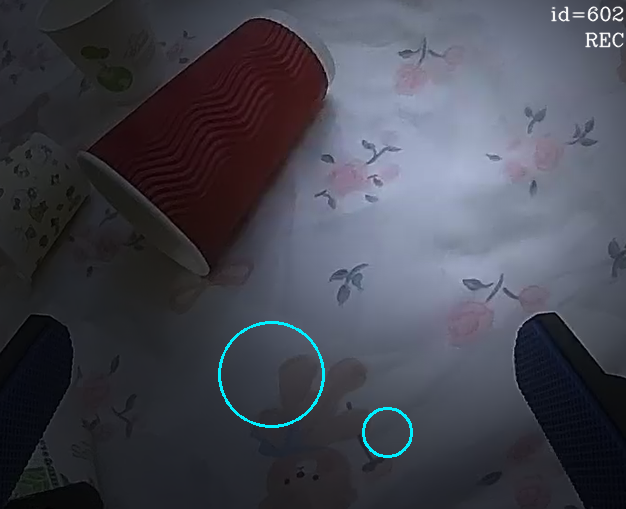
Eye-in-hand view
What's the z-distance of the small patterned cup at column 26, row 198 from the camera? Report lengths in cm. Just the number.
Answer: 28.2
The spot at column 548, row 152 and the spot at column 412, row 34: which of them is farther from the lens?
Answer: spot at column 412, row 34
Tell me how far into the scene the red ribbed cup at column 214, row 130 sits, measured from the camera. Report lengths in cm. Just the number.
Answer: 24.5
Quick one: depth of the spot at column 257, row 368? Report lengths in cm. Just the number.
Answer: 25.8
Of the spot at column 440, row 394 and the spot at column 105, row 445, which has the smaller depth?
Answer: spot at column 440, row 394
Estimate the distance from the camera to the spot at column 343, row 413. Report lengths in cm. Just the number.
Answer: 23.8
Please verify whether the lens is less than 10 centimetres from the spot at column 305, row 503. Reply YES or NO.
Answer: NO.
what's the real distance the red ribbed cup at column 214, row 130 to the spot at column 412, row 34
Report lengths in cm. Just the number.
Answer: 13.8
